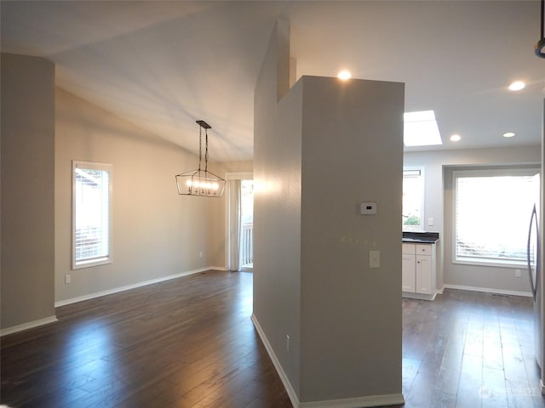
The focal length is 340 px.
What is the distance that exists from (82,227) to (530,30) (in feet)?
19.2

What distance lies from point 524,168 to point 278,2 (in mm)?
5124

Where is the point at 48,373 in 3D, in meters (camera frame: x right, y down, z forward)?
(-1.90, 1.45, 2.92)

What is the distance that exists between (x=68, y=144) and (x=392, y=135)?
461 cm

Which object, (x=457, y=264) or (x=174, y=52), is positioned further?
(x=457, y=264)

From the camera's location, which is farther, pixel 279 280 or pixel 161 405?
pixel 279 280

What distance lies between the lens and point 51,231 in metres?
4.22

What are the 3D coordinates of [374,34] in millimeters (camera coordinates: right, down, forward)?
(866, -1446, 2920)

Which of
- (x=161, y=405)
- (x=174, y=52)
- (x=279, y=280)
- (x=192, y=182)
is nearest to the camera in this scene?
(x=161, y=405)

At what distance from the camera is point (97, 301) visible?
16.9 ft

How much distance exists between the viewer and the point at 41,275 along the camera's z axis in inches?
163

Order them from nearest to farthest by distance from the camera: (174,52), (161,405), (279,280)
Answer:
(161,405)
(279,280)
(174,52)

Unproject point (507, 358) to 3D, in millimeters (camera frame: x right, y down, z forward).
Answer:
(2210, 1456, 3232)

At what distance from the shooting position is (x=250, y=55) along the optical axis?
3.59 m

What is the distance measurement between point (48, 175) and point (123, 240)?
196cm

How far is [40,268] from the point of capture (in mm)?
4121

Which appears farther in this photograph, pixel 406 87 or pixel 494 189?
pixel 494 189

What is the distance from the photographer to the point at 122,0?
2.83 m

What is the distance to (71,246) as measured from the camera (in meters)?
5.06

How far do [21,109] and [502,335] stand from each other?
6018 mm

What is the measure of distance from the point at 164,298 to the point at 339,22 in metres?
4.48

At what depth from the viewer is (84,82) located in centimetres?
464

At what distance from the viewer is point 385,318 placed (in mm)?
2512
